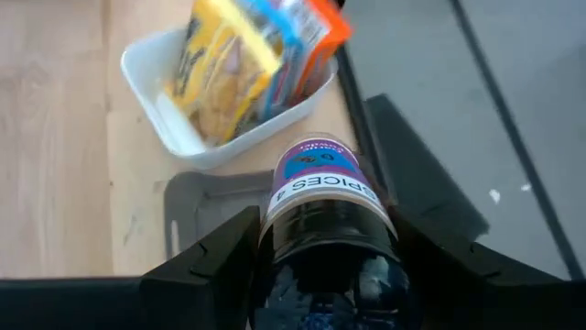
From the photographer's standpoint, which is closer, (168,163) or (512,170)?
(168,163)

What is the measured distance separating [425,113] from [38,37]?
135.5 centimetres

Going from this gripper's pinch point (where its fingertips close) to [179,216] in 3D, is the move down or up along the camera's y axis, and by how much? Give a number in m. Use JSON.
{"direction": "down", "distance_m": 0.038}

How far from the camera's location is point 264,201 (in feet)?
1.16

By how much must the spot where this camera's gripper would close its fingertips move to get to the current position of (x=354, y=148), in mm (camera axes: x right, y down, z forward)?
(66, -43, 275)

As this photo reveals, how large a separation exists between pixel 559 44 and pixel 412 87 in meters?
0.93

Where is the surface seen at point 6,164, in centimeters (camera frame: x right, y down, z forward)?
(-32.8, -0.3, 33.2)

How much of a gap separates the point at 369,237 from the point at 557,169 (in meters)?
1.73

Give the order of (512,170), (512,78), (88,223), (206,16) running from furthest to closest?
(512,78) → (512,170) → (88,223) → (206,16)

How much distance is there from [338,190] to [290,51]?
0.21 m

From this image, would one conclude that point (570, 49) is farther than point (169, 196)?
Yes

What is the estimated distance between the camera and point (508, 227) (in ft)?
4.01

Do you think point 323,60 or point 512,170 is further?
point 512,170

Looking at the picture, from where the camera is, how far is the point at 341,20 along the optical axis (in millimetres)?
277

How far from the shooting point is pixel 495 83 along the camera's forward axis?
4.762 feet

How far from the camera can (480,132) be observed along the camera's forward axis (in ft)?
4.45

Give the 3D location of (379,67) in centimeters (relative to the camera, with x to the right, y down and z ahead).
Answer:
(40.3, -47.6, 141.3)

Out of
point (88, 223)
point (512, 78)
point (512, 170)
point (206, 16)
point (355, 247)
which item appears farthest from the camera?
point (512, 78)

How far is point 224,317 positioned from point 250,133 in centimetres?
25.6

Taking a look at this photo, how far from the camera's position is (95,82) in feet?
1.23

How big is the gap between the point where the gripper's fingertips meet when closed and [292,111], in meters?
0.23

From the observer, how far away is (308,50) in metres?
0.27

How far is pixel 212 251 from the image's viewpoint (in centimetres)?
6.9

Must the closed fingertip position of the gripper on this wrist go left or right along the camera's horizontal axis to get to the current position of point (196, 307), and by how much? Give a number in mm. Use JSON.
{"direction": "left", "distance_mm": 28}

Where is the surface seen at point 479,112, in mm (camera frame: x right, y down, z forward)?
(875, -259, 1394)

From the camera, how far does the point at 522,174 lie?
1307 millimetres

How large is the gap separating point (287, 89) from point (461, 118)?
133.7cm
